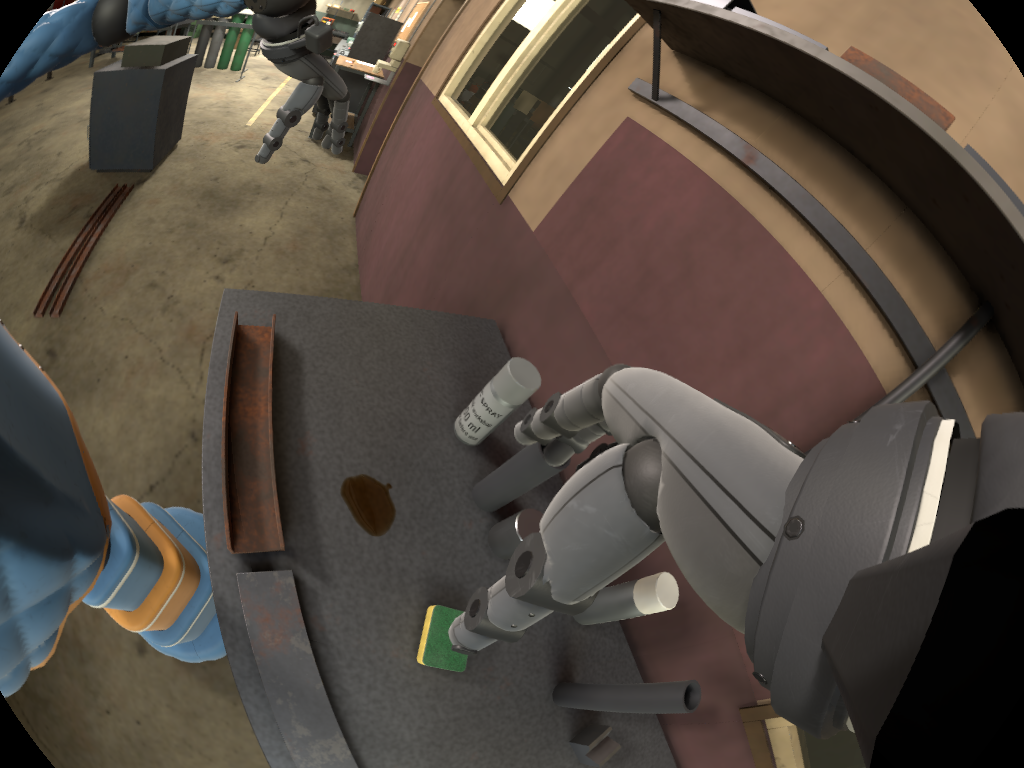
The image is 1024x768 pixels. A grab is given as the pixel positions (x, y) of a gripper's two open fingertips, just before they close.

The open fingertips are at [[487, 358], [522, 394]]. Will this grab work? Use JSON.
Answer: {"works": false, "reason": "finger_hits_object"}

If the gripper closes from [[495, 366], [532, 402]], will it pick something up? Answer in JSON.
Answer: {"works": true}

